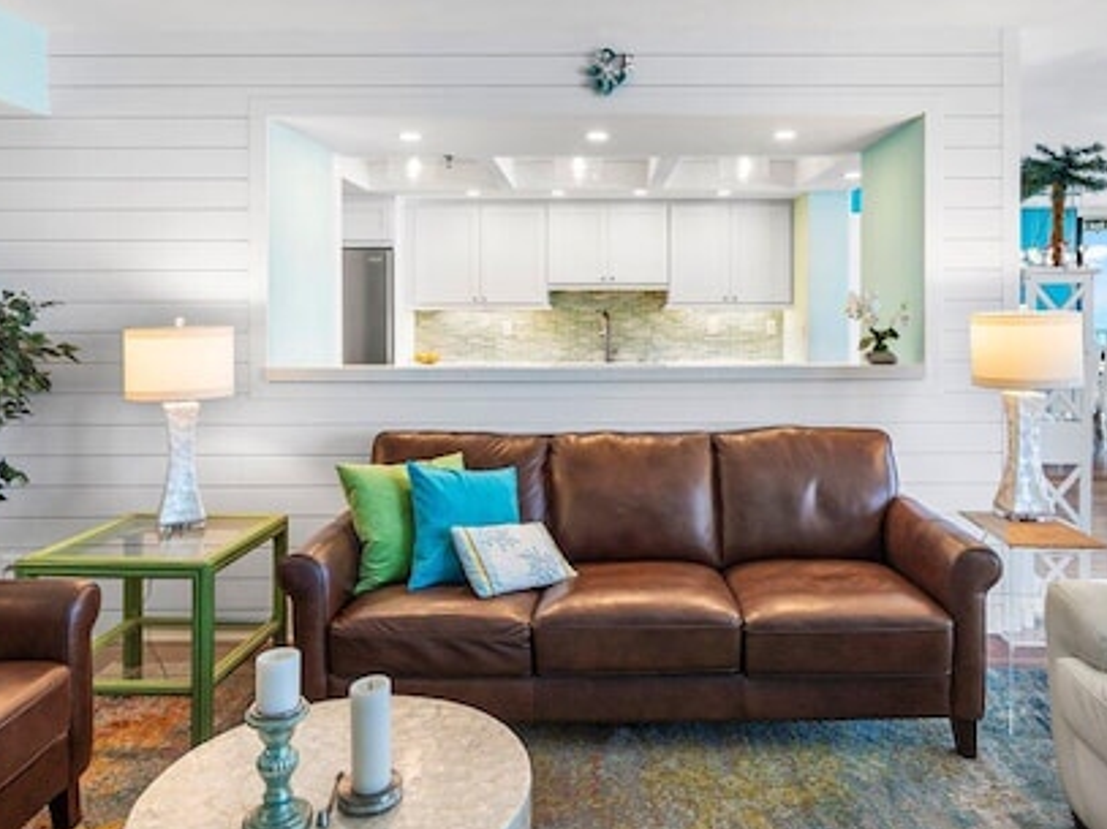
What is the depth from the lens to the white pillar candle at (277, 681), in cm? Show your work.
Edge pixels: (278, 646), (278, 717)
True size parallel to the image plane: about 13.7 cm
Size in pixels = 717 - 646 = 71 px
Focal length: about 840 px
Depth = focal length * true size / size in pixels = 840 * 13.7 / 71 = 162.1 cm
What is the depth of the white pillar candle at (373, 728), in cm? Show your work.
Edge pixels: (369, 675), (372, 795)
True size parallel to the image plane: about 24.0 cm
Size in pixels = sqrt((372 - 369)^2 + (795 - 675)^2) = 120 px
Depth = focal length * true size / size in pixels = 840 * 24.0 / 120 = 168.0 cm
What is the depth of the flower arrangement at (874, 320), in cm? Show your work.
Edge pixels: (845, 312), (910, 312)
True size parallel to the image plane: about 29.3 cm
Size in pixels = 910 - 845 = 65 px
Depth = focal length * true size / size in pixels = 840 * 29.3 / 65 = 378.6 cm
